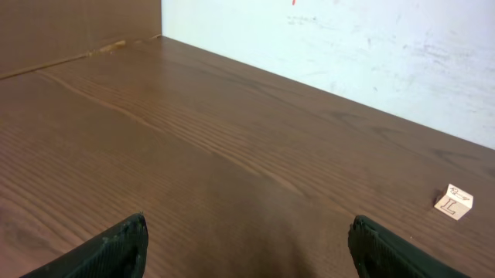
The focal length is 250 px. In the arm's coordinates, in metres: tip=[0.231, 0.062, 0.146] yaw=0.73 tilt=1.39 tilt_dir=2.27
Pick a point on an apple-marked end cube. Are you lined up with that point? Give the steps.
Apple-marked end cube: pixel (454, 203)
Going straight down, the gripper lands: below the image
Offset right in the image ≈ 0.298 m
Offset up in the image ≈ 0.157 m
Image right, in the arm's axes = (cos(yaw), sin(yaw)) = (cos(0.73), sin(0.73)) = (0.745, 0.667)
Image up, in the arm's axes = (-sin(yaw), cos(yaw)) = (-0.667, 0.745)
Move = offset right × image right + offset up × image up = 0.298 × (0.745, 0.667) + 0.157 × (-0.667, 0.745) = (0.117, 0.316) m
Goal = tip + move = (0.231, 0.062) + (0.117, 0.316) = (0.348, 0.378) m
Distance to move = √(0.117² + 0.316²) = 0.337 m
Lined up (within 0.02 m)? 0.337 ≥ 0.02, so no
